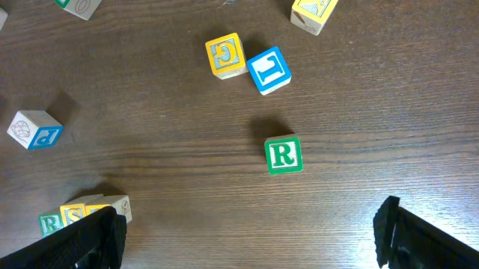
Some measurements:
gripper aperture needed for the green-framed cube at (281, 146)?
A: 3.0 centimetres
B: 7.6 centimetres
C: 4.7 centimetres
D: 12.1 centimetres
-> A
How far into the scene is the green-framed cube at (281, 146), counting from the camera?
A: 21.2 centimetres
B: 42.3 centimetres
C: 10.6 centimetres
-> A
